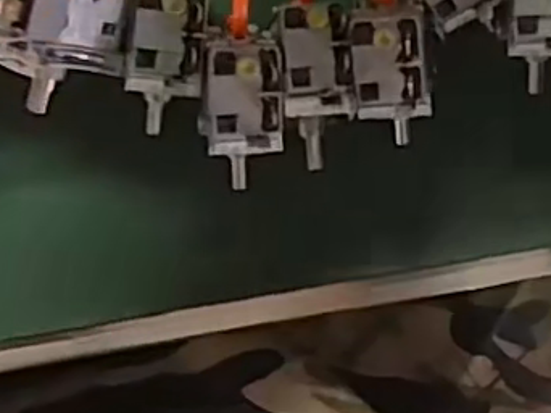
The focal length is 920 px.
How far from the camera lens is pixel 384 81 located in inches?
11.83

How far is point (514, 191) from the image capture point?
35.6 cm

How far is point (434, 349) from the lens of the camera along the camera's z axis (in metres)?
0.42

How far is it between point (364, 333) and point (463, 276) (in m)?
0.06

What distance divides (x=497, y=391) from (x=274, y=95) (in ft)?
0.62

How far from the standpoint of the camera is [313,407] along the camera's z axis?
0.38 meters

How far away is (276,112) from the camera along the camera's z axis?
306 millimetres

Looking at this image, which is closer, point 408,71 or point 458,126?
point 408,71

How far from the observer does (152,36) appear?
0.997 feet

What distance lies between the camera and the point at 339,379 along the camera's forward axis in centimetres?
39.5

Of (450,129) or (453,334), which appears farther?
(453,334)

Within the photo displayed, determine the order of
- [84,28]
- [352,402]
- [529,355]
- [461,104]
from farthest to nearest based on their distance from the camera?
[529,355]
[352,402]
[461,104]
[84,28]

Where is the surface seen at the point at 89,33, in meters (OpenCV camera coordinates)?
(-0.058, -0.055, 0.295)

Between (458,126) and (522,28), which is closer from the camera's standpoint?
(522,28)

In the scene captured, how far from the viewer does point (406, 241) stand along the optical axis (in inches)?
13.78

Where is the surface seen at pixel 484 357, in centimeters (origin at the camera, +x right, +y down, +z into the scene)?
(9.4, 6.8, 41.4)

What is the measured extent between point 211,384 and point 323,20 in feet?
0.63

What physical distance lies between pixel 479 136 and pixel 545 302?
0.12m

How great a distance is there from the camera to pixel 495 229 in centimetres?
35.6

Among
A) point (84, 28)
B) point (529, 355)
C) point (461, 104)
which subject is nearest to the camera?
point (84, 28)

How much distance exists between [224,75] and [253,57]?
1.1 centimetres

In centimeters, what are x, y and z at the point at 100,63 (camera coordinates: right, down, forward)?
(-5.8, -4.7, 31.0)
